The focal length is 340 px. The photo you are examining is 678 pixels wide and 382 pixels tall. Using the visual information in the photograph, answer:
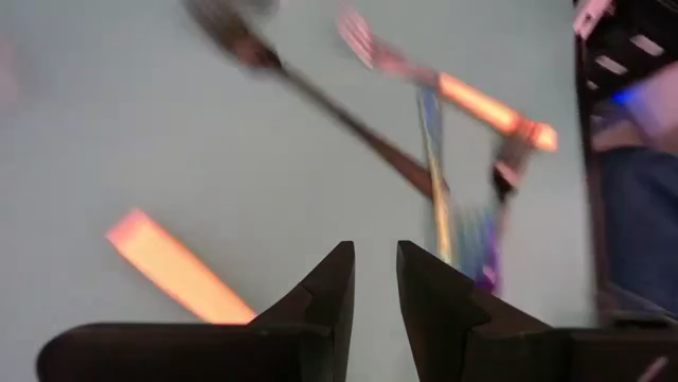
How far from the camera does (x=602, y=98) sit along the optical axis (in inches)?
21.41

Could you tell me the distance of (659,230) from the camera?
11.79 inches

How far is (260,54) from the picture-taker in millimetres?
212

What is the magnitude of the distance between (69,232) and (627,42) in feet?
2.086

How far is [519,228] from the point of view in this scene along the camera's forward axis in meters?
0.255

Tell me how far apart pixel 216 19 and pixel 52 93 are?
9.5 centimetres

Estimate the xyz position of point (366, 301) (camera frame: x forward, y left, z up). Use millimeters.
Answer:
(195, -14, -61)

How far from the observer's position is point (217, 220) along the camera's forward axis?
17.9 centimetres

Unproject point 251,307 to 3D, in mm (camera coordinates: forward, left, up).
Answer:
(173, 46, -57)

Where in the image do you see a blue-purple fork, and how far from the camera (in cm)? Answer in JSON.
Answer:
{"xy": [489, 262], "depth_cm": 23.2}

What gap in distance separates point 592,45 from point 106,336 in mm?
621

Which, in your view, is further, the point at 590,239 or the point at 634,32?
the point at 634,32

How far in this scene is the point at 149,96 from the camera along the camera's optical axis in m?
0.185

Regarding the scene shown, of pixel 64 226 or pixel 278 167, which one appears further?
pixel 278 167

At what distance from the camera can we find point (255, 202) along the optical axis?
0.621 ft

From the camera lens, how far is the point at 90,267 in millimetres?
153

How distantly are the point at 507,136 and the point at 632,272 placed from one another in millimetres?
155

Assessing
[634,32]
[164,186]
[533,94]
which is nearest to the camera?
[164,186]
